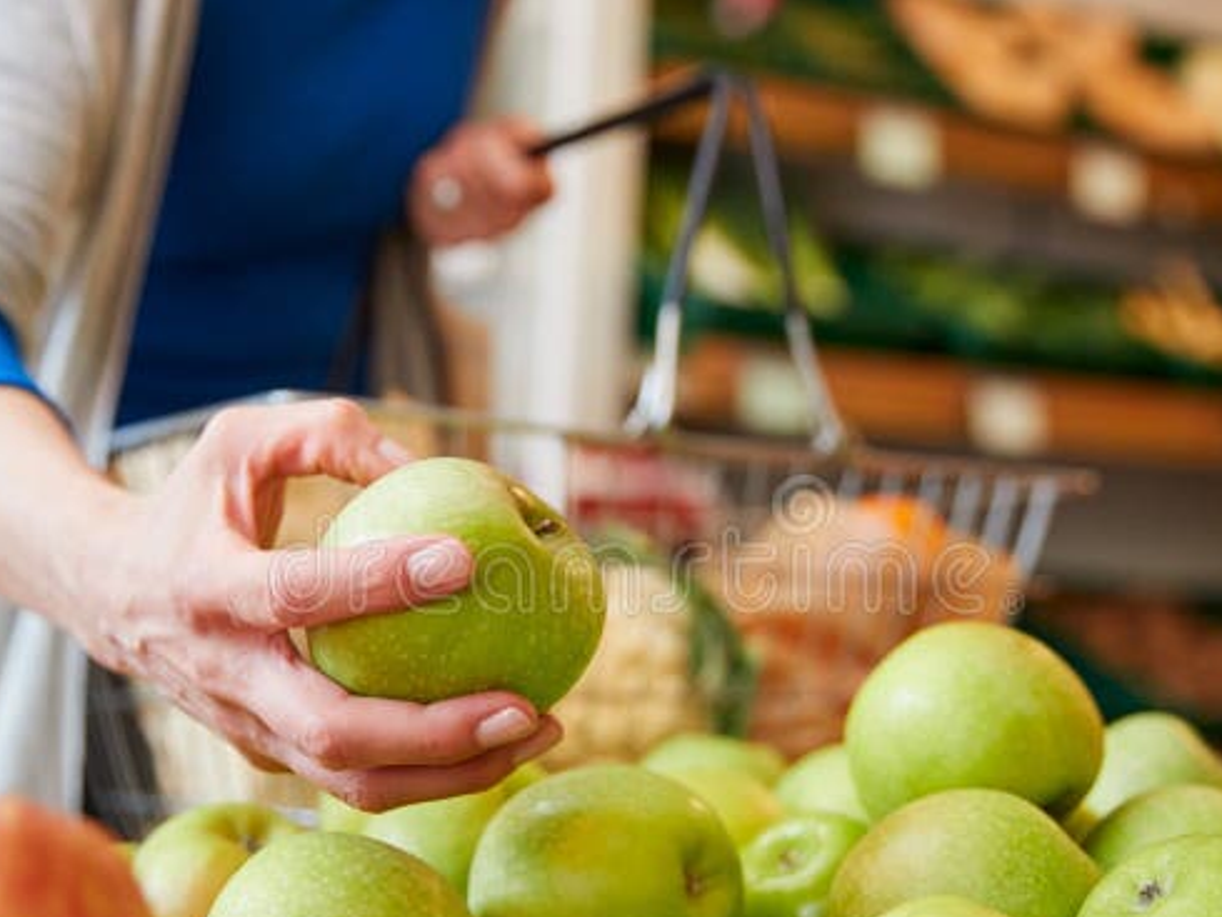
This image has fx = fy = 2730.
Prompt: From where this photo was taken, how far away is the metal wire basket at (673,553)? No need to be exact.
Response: About 46 in

